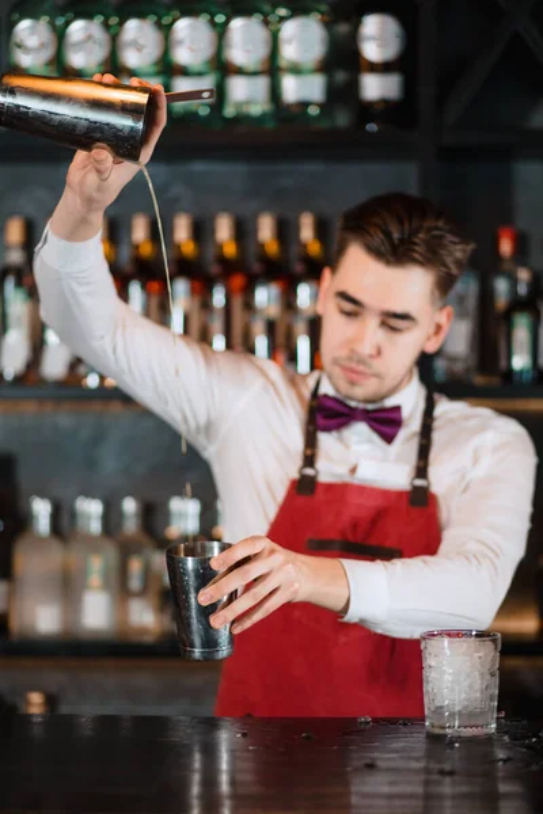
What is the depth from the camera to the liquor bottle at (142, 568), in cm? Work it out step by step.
Opposite edges: (138, 499), (141, 636)
Actual span across the line of sight ≈ 29.6 cm
Span in pixels = √((141 − 138)² + (636 − 499)²) = 137 px
Focal length ≈ 1220 px
Distance from the camera = focal length × actual span ÷ span in pixels = 1220 × 29.6 ÷ 137 = 263.6 cm
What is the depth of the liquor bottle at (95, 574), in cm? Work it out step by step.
Opposite edges: (92, 497), (91, 636)
Actual span across the line of sight ≈ 30.0 cm
Span in pixels = √((92 − 91)² + (636 − 497)²) = 139 px
Distance from the camera = focal length × actual span ÷ span in pixels = 1220 × 30.0 ÷ 139 = 263.3 cm
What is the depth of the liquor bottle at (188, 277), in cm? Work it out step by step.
Opposite edges: (188, 213), (190, 338)
Actual span across the line of sight ≈ 27.4 cm
Span in pixels = √((190 − 188)² + (338 − 213)²) = 125 px
Distance from the camera = focal length × actual span ÷ span in pixels = 1220 × 27.4 ÷ 125 = 267.4 cm
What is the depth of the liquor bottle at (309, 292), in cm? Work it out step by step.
Opposite edges: (311, 212), (302, 373)
Actual span across the line of sight ≈ 35.2 cm
Span in pixels = √((311 − 302)² + (373 − 212)²) = 161 px
Distance from the camera = focal length × actual span ÷ span in pixels = 1220 × 35.2 ÷ 161 = 266.7 cm
